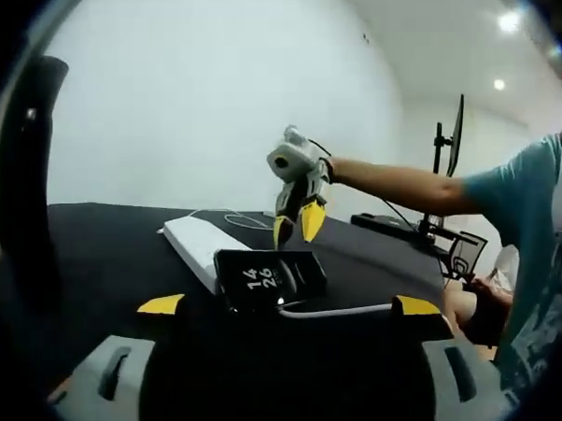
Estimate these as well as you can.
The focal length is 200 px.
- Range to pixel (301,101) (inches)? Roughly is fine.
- around 32 in
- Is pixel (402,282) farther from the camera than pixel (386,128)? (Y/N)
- N
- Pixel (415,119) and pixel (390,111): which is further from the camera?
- pixel (415,119)
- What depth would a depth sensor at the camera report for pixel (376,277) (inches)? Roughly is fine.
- around 13 in
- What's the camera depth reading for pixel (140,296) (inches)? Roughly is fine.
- around 6 in
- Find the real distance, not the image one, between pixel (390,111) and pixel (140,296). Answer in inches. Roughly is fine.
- around 92 in
